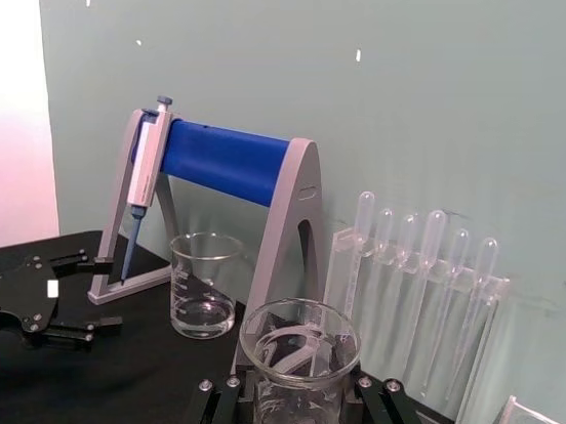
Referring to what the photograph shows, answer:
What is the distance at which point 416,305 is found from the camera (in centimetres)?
42.8

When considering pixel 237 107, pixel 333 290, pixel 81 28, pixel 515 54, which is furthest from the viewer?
pixel 81 28

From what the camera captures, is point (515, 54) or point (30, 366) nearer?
point (515, 54)

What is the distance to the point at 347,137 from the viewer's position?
454 millimetres

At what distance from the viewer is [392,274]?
0.44m

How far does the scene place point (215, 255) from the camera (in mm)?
559

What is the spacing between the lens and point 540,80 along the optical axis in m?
0.33

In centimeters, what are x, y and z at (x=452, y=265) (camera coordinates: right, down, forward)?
(15.1, 4.8, 35.8)

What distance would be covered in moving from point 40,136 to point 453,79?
95.6cm

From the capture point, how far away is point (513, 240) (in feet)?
1.18

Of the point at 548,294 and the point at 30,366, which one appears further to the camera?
the point at 30,366

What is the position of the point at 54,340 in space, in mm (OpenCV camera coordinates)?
(-189, 107, 327)

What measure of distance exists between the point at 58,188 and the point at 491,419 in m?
1.03

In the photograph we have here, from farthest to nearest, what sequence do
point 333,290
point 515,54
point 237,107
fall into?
1. point 237,107
2. point 333,290
3. point 515,54

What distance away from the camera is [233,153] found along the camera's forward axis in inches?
17.33

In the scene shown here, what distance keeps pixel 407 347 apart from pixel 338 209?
0.568ft

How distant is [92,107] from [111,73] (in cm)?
10.7

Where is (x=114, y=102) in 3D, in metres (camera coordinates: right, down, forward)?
(-0.320, -0.207, 0.764)

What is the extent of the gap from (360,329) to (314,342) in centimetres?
34.0

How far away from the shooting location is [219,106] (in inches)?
22.84

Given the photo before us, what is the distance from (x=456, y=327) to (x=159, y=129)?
400mm

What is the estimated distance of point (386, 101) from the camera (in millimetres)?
418

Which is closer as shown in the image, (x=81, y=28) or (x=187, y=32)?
(x=187, y=32)
